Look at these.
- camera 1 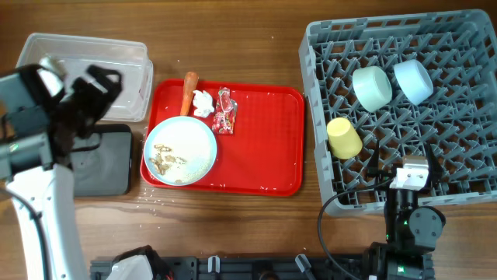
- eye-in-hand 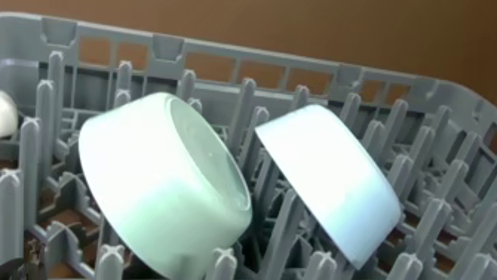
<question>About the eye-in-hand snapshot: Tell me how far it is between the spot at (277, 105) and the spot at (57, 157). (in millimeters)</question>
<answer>207</answer>
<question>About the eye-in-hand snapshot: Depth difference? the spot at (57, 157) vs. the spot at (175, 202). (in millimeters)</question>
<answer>150</answer>
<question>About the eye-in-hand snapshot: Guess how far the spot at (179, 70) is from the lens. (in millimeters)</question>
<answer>453</answer>
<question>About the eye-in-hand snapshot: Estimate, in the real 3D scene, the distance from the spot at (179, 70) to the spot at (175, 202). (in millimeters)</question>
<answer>227</answer>
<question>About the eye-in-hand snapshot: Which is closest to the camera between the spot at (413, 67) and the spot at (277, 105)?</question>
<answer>spot at (277, 105)</answer>
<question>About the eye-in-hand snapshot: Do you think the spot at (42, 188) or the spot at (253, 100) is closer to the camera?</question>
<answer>spot at (42, 188)</answer>
